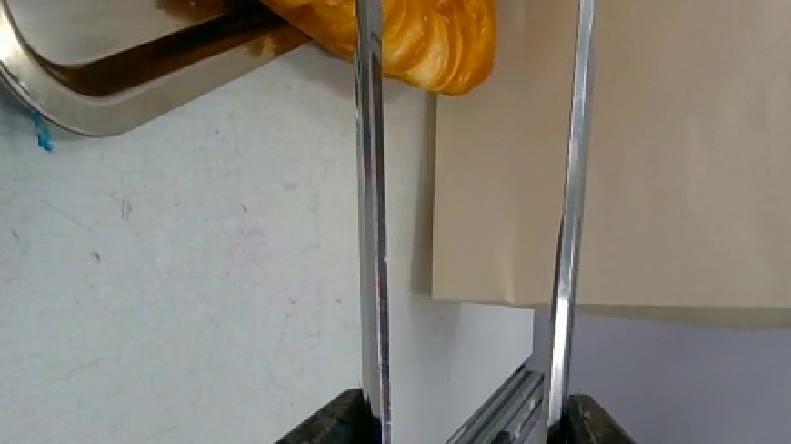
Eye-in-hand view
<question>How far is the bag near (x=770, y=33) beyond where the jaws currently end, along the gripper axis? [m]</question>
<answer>0.317</answer>
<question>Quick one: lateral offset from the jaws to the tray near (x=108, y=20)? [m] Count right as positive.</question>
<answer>-0.116</answer>
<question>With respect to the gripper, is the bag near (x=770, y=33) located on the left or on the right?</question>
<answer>right</answer>
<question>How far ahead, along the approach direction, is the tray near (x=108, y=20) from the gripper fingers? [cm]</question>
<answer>13.3</answer>
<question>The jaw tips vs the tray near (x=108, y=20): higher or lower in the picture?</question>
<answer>lower</answer>
